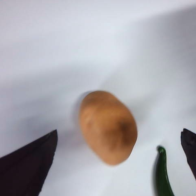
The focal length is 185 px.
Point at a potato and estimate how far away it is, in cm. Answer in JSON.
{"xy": [108, 127], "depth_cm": 20.3}
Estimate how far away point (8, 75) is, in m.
0.265
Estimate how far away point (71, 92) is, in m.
0.276
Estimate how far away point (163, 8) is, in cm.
36.0
